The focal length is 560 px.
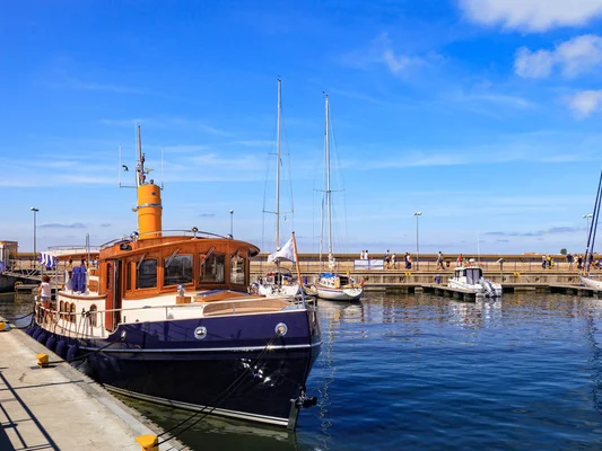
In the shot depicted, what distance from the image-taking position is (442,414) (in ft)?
46.1

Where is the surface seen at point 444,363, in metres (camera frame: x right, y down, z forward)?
(5.19, 5.01, 20.00)

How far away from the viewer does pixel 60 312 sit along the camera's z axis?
18060mm

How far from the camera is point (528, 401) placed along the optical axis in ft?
49.0

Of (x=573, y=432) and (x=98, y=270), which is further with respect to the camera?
(x=98, y=270)

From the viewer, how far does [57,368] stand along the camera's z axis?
14.2 m

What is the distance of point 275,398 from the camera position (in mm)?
12474

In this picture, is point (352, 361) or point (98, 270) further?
point (352, 361)

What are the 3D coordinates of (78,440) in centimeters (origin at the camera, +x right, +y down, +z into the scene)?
(-354, 342, 890)

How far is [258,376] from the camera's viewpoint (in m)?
12.3

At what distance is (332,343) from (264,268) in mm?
38368

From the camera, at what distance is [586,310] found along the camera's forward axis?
123ft

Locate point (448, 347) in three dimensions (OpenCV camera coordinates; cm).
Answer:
(622, 515, 2320)

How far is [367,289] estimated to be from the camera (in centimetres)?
5600

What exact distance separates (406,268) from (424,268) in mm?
3267

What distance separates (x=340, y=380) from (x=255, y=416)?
5.53 meters

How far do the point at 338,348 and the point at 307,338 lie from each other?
11.6m

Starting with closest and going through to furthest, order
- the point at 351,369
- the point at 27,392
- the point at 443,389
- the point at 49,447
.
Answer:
the point at 49,447 → the point at 27,392 → the point at 443,389 → the point at 351,369

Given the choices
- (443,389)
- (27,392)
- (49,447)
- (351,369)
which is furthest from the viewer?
(351,369)

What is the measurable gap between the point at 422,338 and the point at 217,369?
50.1 ft

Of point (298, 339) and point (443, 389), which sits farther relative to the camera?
point (443, 389)

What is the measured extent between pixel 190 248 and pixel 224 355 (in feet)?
11.8

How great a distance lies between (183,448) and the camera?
31.1 feet
